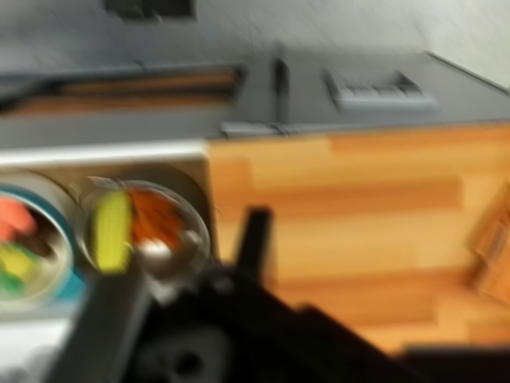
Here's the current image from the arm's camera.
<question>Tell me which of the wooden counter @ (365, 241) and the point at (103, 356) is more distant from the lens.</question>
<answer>The more distant is the wooden counter @ (365, 241).</answer>
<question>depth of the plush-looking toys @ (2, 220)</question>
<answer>Roughly 53.7cm from the viewpoint.</answer>
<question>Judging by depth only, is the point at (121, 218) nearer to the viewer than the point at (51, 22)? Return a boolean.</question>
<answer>True</answer>
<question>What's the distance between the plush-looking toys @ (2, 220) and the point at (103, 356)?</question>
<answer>Approximately 48.8cm.</answer>
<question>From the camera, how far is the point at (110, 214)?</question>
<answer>Roughly 56.2cm.</answer>
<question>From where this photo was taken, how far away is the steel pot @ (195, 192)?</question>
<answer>55.1cm, roughly.</answer>
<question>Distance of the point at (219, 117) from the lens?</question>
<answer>The point at (219, 117) sits about 56.2cm away.</answer>
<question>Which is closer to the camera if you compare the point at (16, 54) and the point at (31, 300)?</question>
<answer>Looks like the point at (31, 300).</answer>
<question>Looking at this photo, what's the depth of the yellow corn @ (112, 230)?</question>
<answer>The yellow corn @ (112, 230) sits about 56.3cm away.</answer>
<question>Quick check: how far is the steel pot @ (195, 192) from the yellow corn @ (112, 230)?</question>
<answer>It's about 8.9cm.</answer>
